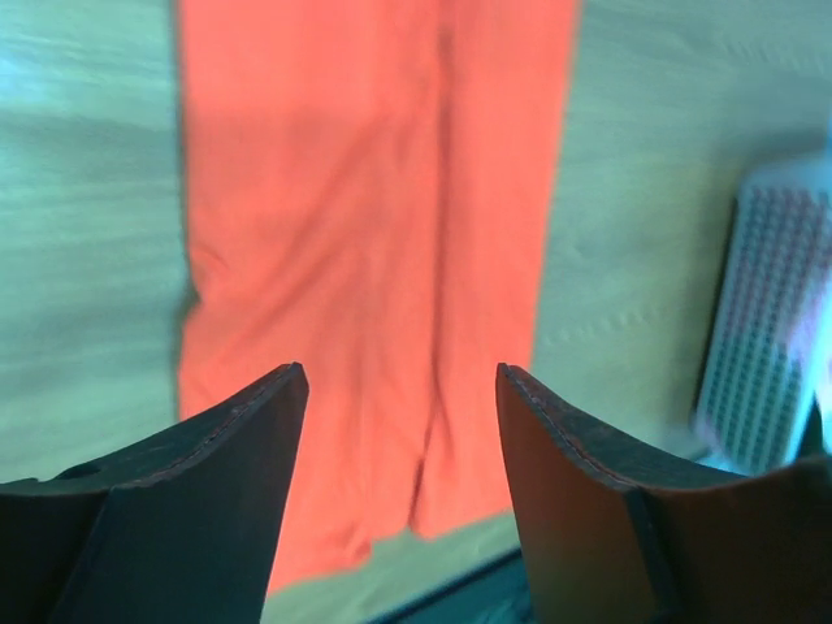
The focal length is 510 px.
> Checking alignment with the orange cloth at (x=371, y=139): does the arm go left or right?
It's left for the orange cloth at (x=371, y=139).
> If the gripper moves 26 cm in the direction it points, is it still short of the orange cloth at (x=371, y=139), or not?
nope
